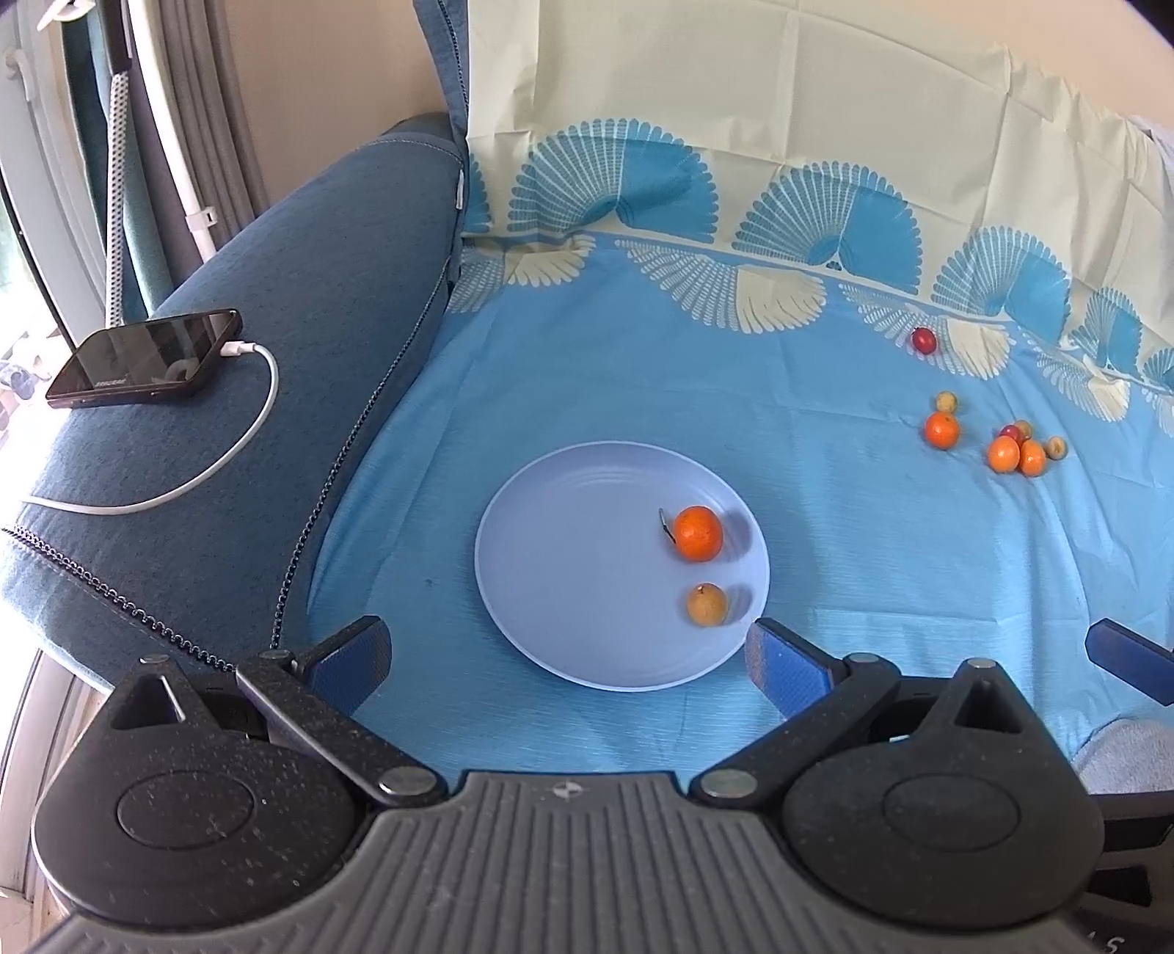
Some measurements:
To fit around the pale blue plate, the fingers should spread 0.195 metres.
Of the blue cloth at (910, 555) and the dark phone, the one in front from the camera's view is the dark phone.
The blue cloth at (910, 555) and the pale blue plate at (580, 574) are 0.267 metres apart.
